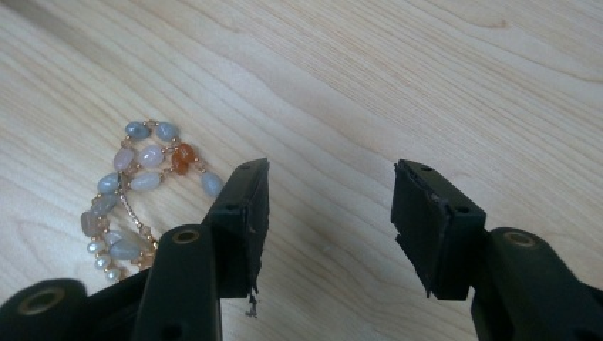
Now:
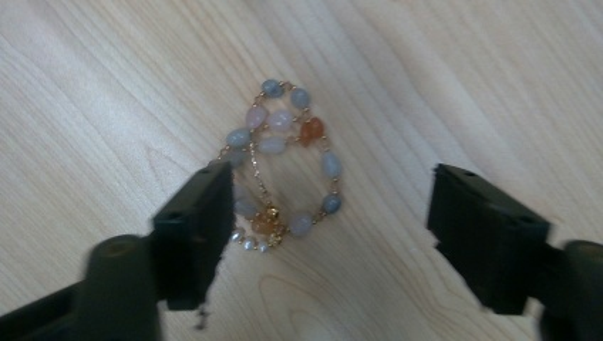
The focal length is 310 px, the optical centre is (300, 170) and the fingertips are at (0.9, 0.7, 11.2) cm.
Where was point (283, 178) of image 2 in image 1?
[167, 211]
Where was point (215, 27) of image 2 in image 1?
[76, 94]
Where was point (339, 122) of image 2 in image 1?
[213, 145]
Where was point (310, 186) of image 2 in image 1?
[199, 213]
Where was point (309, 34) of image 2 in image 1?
[166, 77]
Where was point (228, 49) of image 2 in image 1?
[91, 108]
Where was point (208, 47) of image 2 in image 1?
[71, 112]
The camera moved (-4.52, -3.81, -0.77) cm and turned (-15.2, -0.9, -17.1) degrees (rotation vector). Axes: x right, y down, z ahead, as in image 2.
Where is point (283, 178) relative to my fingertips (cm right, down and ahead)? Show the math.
Same point in image 1: (167, 211)
Lens distortion: small
With the camera's turn undone = (167, 211) rotated by (15.2, 0.9, 17.1) degrees = (177, 89)
Disparity in x = 177 − 283 = -106 px
Pixels from centre = 177 − 300 = -123 px
Depth = (focal length × move right − pixels from centre × move ahead) ÷ disparity = (310 × (-4.52) − (-123) × (-0.77)) ÷ (-106) = (-1401.2 − 94.71) ÷ (-106) = -1495.91 ÷ (-106) = 14.1 cm
Right of the camera = (x − centre x) × depth ÷ focal length = (283 − 300) × 14.1 ÷ 310 = -0.8 cm
Down from the camera = (y − centre y) × depth ÷ focal length = (178 − 170) × 14.1 ÷ 310 = 0.4 cm
Offset = (right, down, depth) − fingertips = (-0.8, 0.4, 14.1) − (0.9, 0.7, 11.2) = (-1.7, -0.3, 2.9) cm
Between the fingers? no
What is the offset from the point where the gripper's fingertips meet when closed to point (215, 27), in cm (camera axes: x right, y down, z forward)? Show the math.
Same point in image 1: (76, 94)
Lens distortion: small
With the camera's turn undone = (76, 94) rotated by (15.2, 0.9, 17.1) degrees = (102, -73)
Disparity in x = 102 − 215 = -113 px
Pixels from centre = 102 − 300 = -198 px
Depth = (focal length × move right − pixels from centre × move ahead) ÷ disparity = (310 × (-4.52) − (-198) × (-0.77)) ÷ (-113) = (-1401.2 − 152.46) ÷ (-113) = -1553.66 ÷ (-113) = 13.7 cm
Right of the camera = (x − centre x) × depth ÷ focal length = (215 − 300) × 13.7 ÷ 310 = -3.8 cm
Down from the camera = (y − centre y) × depth ÷ focal length = (27 − 170) × 13.7 ÷ 310 = -6.3 cm
Offset = (right, down, depth) − fingertips = (-3.8, -6.3, 13.7) − (0.9, 0.7, 11.2) = (-4.7, -7.0, 2.5) cm
Between the fingers? no
